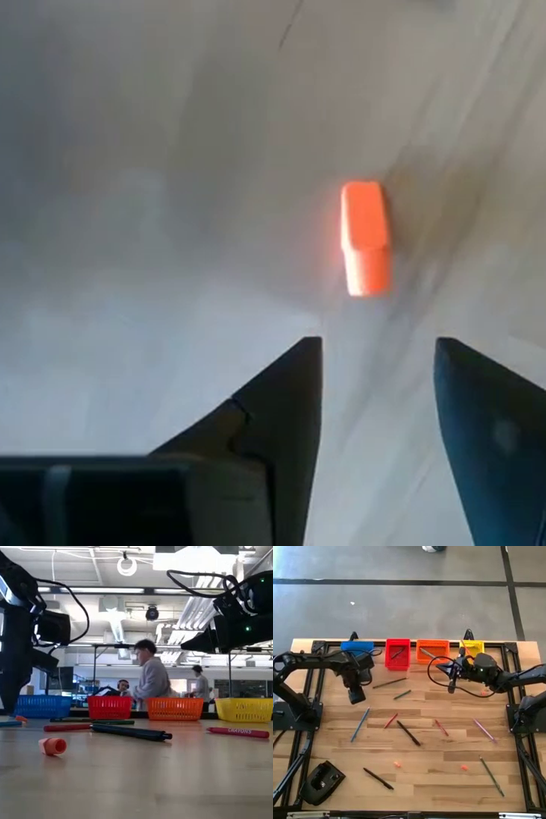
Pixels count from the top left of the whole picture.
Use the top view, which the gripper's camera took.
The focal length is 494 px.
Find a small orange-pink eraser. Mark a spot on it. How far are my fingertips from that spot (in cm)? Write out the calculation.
Where the fingertips would meet: at (386, 363), depth ≈ 11.0 cm
Small orange-pink eraser: at (366, 237), depth ≈ 10.5 cm
Ahead = object depth - fingertip depth = 10.5 - 11.0 = -0.5 cm
Right of the fingertips ≈ -0.5 cm
Down from the fingertips ≈ -2.8 cm
Total distance = √(ahead² + right² + down²) = √((-0.5)² + (-0.5)² + (-2.8)²) = 2.9 cm
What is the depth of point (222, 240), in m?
0.111
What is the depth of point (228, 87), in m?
0.099
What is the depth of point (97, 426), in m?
0.128
